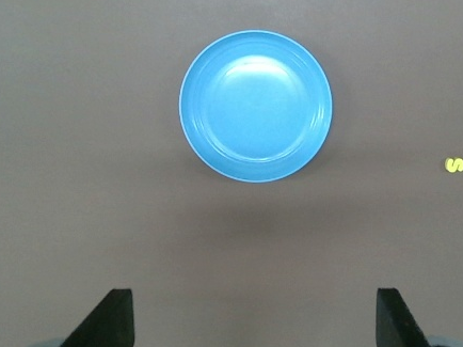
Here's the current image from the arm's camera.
Question: Width across the blue plate located at column 255, row 104, please. I need it in cm. A rough figure will do.
Answer: Roughly 20 cm.

